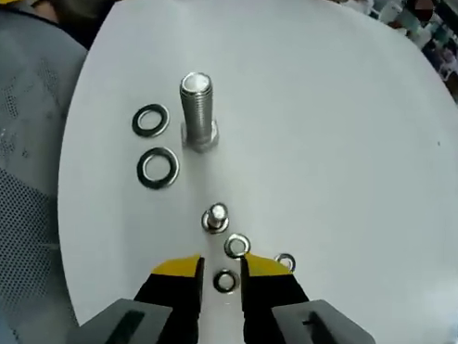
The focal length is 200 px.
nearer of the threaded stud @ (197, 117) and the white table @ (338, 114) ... The threaded stud.
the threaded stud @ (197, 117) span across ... 19 mm.
